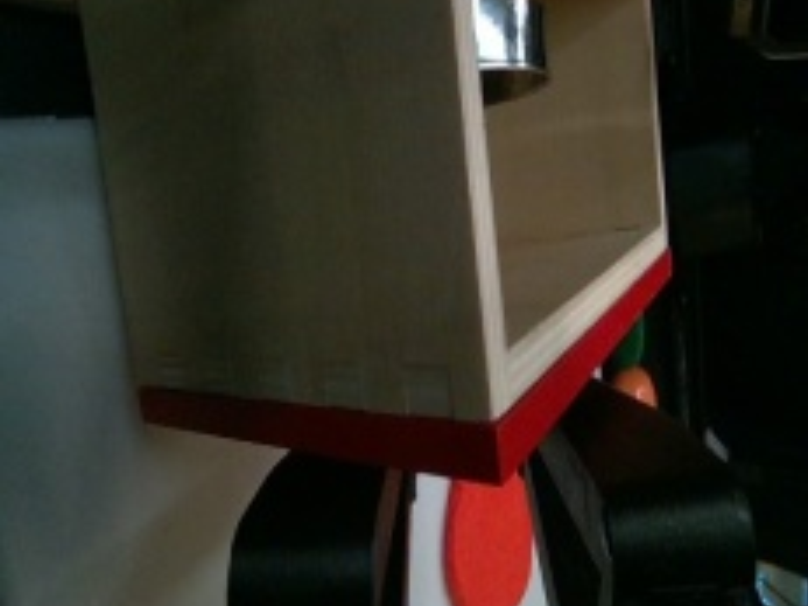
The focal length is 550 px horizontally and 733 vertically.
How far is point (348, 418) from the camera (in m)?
0.08
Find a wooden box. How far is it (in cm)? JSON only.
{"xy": [327, 239], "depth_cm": 7.6}
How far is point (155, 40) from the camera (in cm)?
8.8
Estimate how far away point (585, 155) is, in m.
0.15
